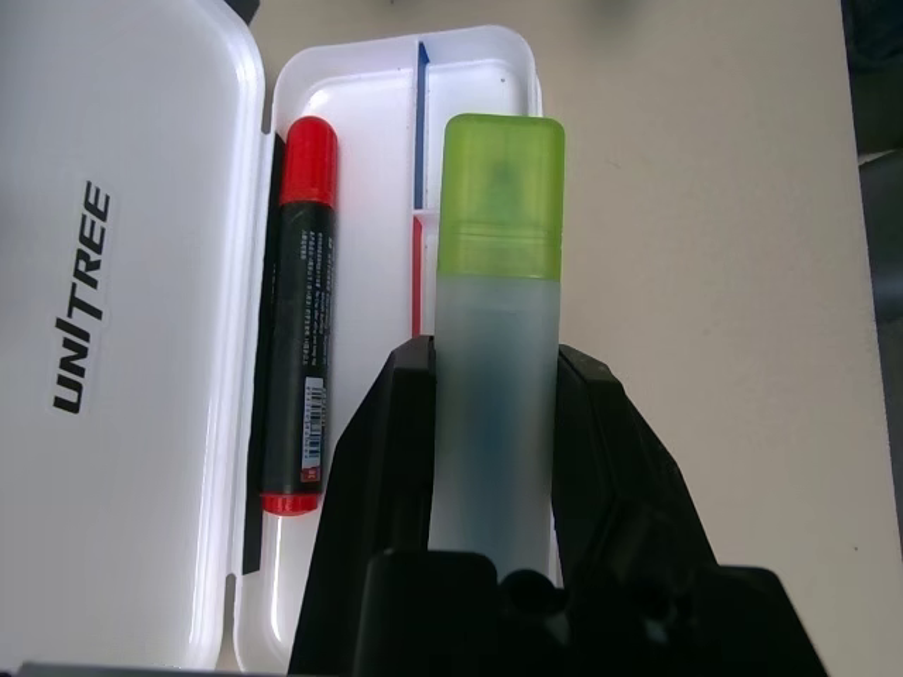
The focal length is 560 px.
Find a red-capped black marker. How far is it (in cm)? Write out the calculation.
Location: (299, 325)
Edges: (287, 515), (319, 118)
Size in pixels = sqrt((319 - 287)^2 + (515 - 118)^2) = 398 px
Physical size ≈ 12.4 cm
Distance from the camera = focal length * physical size / size in pixels = 560 * 12.4 / 398 = 17.4 cm
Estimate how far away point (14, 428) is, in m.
0.112
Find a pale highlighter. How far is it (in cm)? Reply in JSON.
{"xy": [497, 325], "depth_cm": 10.9}
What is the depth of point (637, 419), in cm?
9.4
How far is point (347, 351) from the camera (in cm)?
17.2
